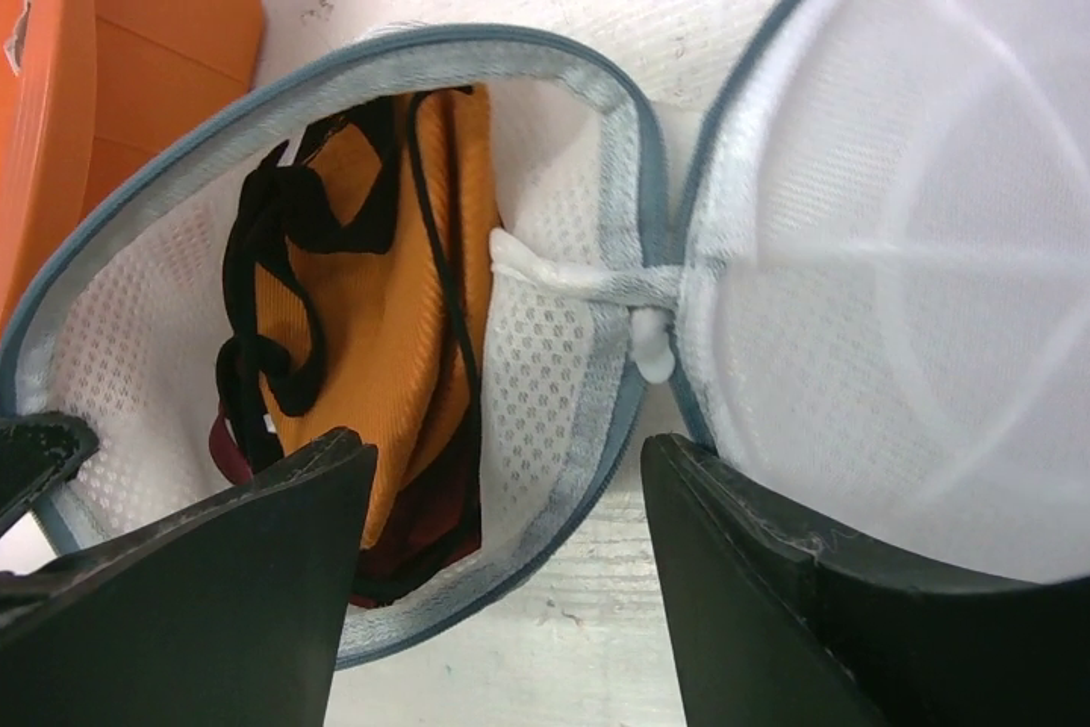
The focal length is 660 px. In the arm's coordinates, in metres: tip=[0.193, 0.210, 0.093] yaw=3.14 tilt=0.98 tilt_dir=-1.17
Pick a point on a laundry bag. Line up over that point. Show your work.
Laundry bag: pixel (884, 299)
Going straight down, the gripper lands at: (546, 434)
Offset right in the picture ≈ 0.075 m
Offset up in the picture ≈ 0.037 m
Picture right, in the arm's axes = (cos(yaw), sin(yaw)) = (cos(3.14), sin(3.14)) = (-1.000, 0.002)
Picture up, in the arm's axes = (-sin(yaw), cos(yaw)) = (-0.002, -1.000)
Move = offset right * picture right + offset up * picture up = 0.075 * (-1.000, 0.002) + 0.037 * (-0.002, -1.000) = (-0.075, -0.037) m
Goal = tip + move = (0.193, 0.210) + (-0.075, -0.037) = (0.118, 0.173) m
Length of the move = sqrt((-0.075)^2 + (-0.037)^2) = 0.084 m
Lined up to begin with (within 0.02 m)? 0.084 >= 0.02, so no
